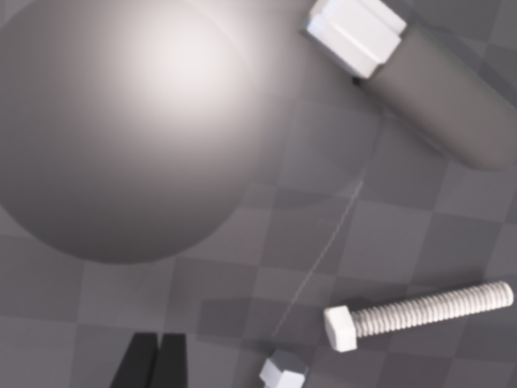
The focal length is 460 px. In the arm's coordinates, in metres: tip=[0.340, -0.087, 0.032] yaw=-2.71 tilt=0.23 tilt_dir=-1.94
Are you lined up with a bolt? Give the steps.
Bolt: at (411, 312)
Where the gripper would land: (162, 318)
Offset right in the image ≈ 0.057 m
Offset up in the image ≈ 0.001 m
Image right, in the arm's axes = (cos(yaw), sin(yaw)) = (cos(-2.71), sin(-2.71)) = (-0.908, -0.418)
Image up, in the arm's axes = (-sin(yaw), cos(yaw)) = (0.418, -0.908)
Move = offset right × image right + offset up × image up = 0.057 × (-0.908, -0.418) + 0.001 × (0.418, -0.908) = (-0.051, -0.025) m
New position = tip + move = (0.340, -0.087) + (-0.051, -0.025) = (0.289, -0.112) m
Length of the move = √((-0.051)² + (-0.025)²) = 0.057 m
Lined up (within 0.02 m)? 0.057 ≥ 0.02, so no
